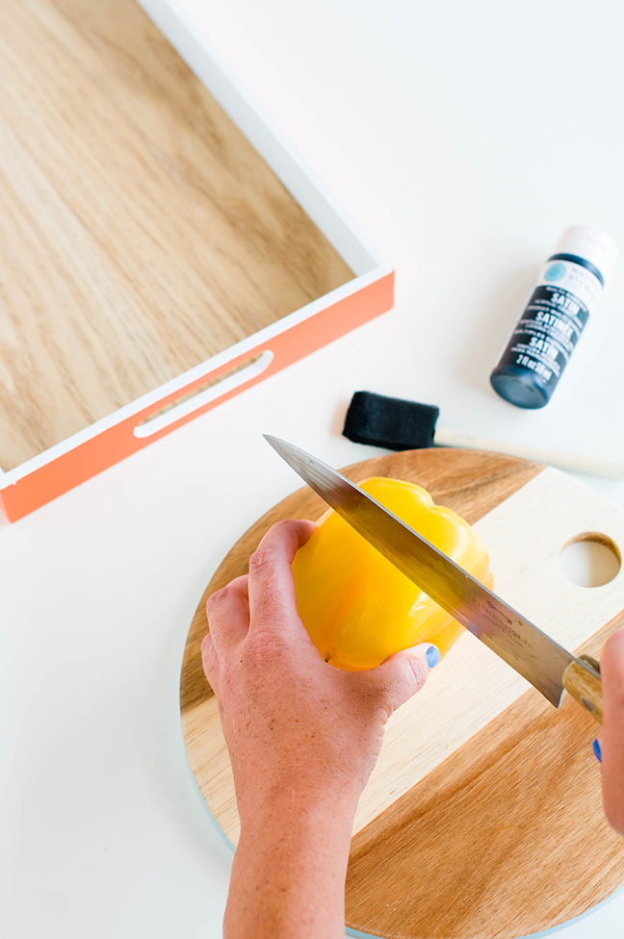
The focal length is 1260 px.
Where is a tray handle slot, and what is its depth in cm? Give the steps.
Pixel: (203, 394)
Edge pixels: (134, 434), (273, 355)
Span in pixels = sqrt((273 - 134)^2 + (434 - 355)^2) = 160 px
True span: about 8.7 cm
Distance from the camera = focal length * true span / span in pixels = 1260 * 8.7 / 160 = 68.5 cm
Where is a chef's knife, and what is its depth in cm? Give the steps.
Pixel: (453, 587)
Edge pixels: (265, 434), (600, 708)
Span in pixels = sqrt((600 - 265)^2 + (708 - 434)^2) = 433 px
True span: about 18.6 cm
Distance from the camera = focal length * true span / span in pixels = 1260 * 18.6 / 433 = 54.1 cm
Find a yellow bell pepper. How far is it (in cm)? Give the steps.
Pixel: (374, 586)
Edge pixels: (314, 642), (455, 513)
Span in pixels = sqrt((455 - 314)^2 + (642 - 513)^2) = 191 px
True span: about 8.9 cm
Distance from the camera = focal length * true span / span in pixels = 1260 * 8.9 / 191 = 58.7 cm
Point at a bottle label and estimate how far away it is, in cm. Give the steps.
Pixel: (554, 319)
Edge pixels: (530, 369), (579, 265)
Span in pixels = sqrt((579 - 530)^2 + (369 - 265)^2) = 115 px
True span: about 6.2 cm
Distance from the camera = focal length * true span / span in pixels = 1260 * 6.2 / 115 = 67.9 cm
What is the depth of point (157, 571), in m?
0.661
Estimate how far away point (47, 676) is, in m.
0.639
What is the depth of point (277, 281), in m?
0.720
